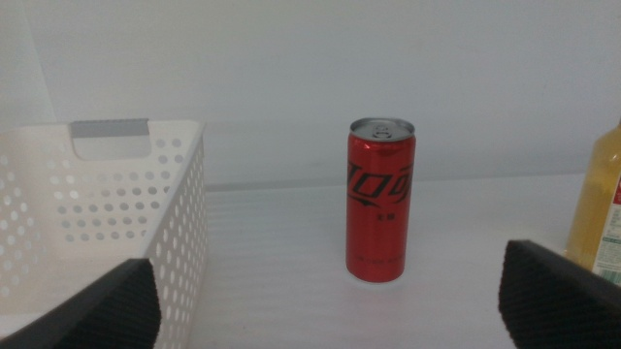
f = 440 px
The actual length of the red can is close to 14.8 cm.
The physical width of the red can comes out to 5.3 cm.
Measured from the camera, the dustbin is 42.7 cm away.
